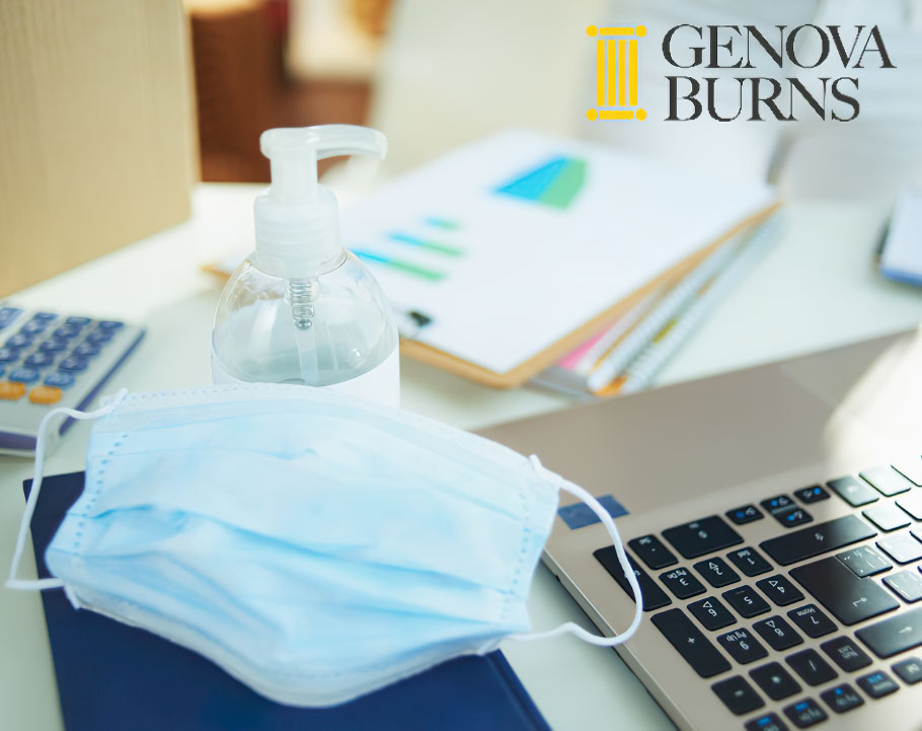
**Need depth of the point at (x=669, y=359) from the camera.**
around 61.1 cm

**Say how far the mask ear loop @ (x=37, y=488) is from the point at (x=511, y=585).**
around 17.2 cm

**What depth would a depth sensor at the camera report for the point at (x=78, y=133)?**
around 58.1 cm

